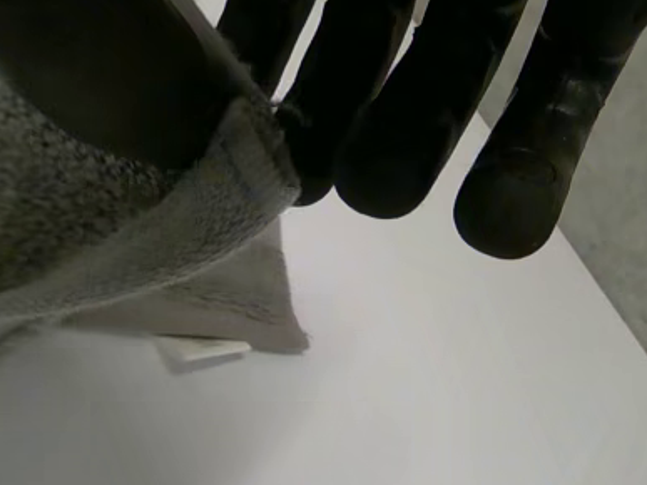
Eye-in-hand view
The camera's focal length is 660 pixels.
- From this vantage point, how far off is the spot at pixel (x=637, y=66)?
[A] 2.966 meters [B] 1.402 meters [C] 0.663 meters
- C
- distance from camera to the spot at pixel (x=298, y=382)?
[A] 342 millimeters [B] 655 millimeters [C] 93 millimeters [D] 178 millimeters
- A
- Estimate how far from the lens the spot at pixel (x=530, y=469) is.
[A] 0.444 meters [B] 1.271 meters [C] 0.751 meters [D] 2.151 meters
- A
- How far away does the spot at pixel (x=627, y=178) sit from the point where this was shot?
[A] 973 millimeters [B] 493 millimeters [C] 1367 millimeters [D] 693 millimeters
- D
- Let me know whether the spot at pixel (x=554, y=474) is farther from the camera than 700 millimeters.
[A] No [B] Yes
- A
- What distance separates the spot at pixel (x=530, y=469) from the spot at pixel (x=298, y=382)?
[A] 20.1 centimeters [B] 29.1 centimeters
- A
